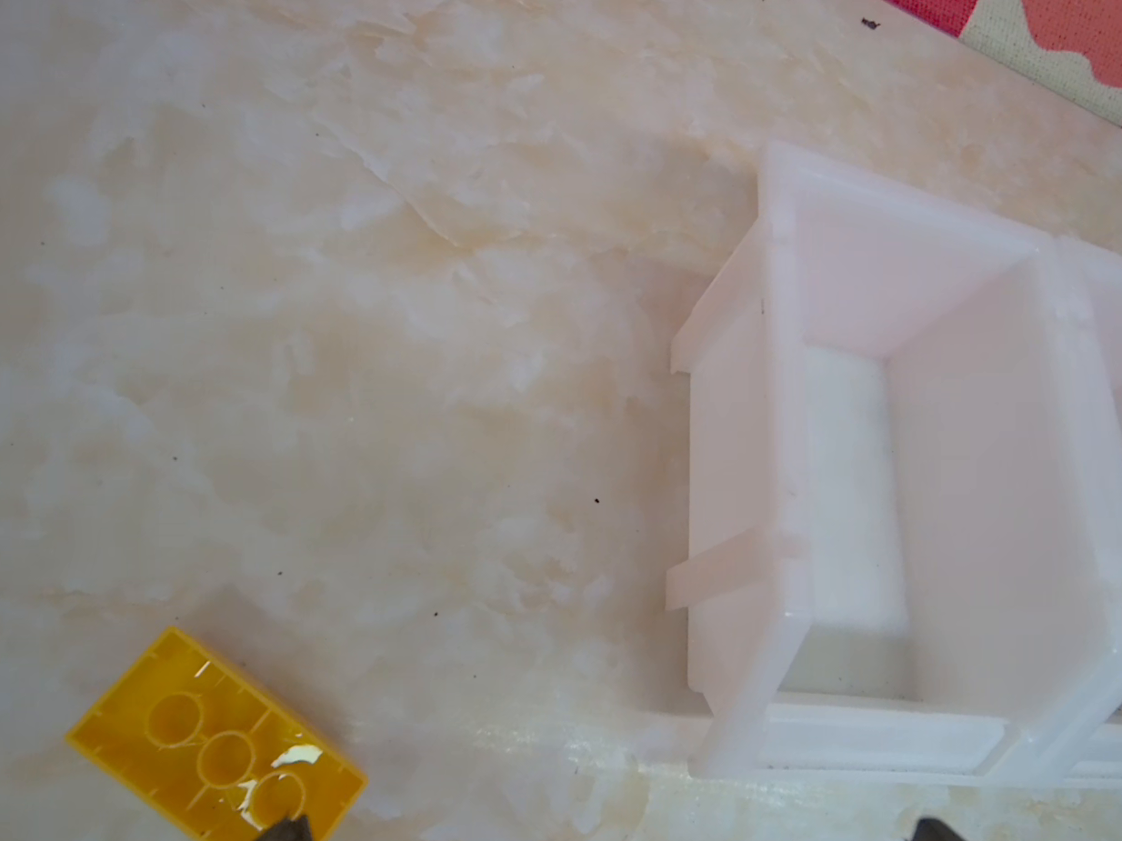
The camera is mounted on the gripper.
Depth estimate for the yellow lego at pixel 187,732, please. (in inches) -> 6.1 inches
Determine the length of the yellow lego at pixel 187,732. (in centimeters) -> 6.4 centimeters
